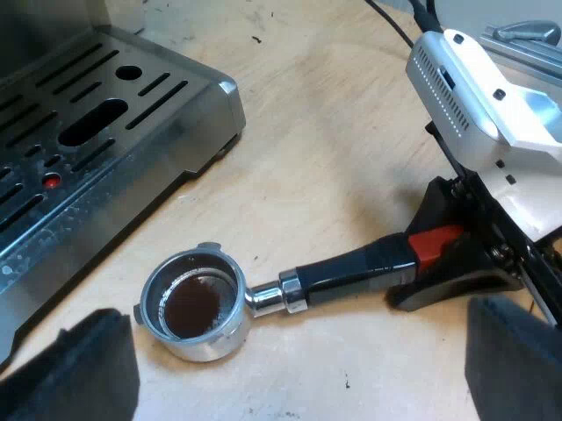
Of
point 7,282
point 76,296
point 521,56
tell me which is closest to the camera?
point 7,282

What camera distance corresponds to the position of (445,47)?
0.282 meters

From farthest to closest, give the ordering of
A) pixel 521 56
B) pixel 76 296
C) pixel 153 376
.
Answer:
pixel 521 56, pixel 76 296, pixel 153 376

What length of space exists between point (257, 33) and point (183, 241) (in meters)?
0.284

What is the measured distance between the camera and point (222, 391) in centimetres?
30.1

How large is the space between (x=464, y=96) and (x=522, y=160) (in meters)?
0.042

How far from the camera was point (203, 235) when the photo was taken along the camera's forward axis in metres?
0.374

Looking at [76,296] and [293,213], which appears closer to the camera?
[76,296]

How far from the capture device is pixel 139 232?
369 mm

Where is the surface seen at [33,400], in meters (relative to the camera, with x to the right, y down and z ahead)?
(-0.038, 0.026, 0.080)

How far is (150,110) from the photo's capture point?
1.215ft

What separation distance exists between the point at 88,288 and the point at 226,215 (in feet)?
0.349

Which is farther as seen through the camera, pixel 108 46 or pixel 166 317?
pixel 108 46

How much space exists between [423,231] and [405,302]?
46mm

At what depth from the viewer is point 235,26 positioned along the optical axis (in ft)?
1.833

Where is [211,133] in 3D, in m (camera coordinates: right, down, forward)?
(-0.057, -0.066, 0.392)

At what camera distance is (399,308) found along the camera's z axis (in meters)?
0.347

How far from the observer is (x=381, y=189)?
423 millimetres

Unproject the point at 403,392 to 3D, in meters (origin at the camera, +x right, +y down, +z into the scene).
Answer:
(0.067, 0.099, 0.313)

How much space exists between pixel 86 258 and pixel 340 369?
16.5 centimetres

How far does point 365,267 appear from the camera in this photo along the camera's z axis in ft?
1.021

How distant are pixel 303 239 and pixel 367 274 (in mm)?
82
